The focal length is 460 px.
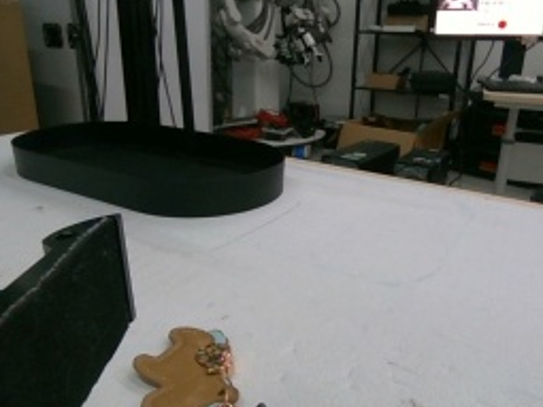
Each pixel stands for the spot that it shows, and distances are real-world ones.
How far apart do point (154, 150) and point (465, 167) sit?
2590 millimetres

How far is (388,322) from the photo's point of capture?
229 millimetres

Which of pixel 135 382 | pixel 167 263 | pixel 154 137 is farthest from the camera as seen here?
pixel 154 137

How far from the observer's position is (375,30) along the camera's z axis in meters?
3.026

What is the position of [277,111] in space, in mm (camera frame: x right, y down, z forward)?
(52, -669, 3411)

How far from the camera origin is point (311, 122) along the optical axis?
3.331 metres

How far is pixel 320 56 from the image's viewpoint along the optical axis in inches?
128.90

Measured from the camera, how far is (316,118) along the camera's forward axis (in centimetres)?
338.6

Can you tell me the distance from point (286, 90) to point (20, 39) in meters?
2.079

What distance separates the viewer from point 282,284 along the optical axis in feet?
0.873

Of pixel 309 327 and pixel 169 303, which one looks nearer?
pixel 309 327

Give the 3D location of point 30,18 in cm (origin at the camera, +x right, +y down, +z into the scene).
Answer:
(-114.9, -88.7, 229.6)

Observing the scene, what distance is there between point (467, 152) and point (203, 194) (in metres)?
2.701

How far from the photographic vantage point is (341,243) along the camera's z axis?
31.8 cm

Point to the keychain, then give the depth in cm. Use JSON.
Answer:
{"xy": [201, 391], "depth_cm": 17.9}

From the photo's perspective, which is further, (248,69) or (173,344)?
(248,69)

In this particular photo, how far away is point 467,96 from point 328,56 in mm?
1069

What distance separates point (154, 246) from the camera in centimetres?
31.5
